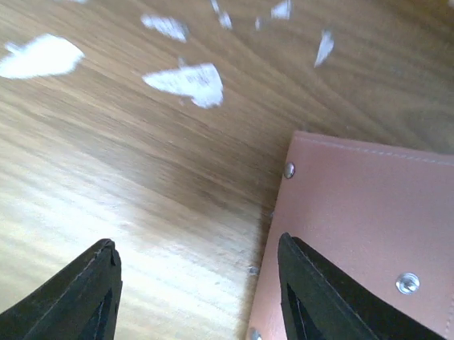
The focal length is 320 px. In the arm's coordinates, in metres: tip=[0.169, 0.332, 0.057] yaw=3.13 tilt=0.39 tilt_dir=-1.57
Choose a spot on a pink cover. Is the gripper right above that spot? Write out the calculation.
Pink cover: at (370, 205)
Going straight down, the gripper lands at: (200, 214)
Gap right in the image ≈ 0.064 m
Gap up in the image ≈ 0.009 m
Image right, in the arm's axes = (cos(yaw), sin(yaw)) = (cos(3.13), sin(3.13)) = (-1.000, 0.012)
Image up, in the arm's axes = (-sin(yaw), cos(yaw)) = (-0.012, -1.000)
Move = gap right * image right + gap up * image up = 0.064 * (-1.000, 0.012) + 0.009 * (-0.012, -1.000) = (-0.064, -0.008) m
New position = tip + move = (0.169, 0.332) + (-0.064, -0.008) = (0.105, 0.324) m
Distance to move = sqrt((-0.064)^2 + (-0.008)^2) = 0.064 m
Lined up (within 0.02 m)? 0.064 >= 0.02, so no
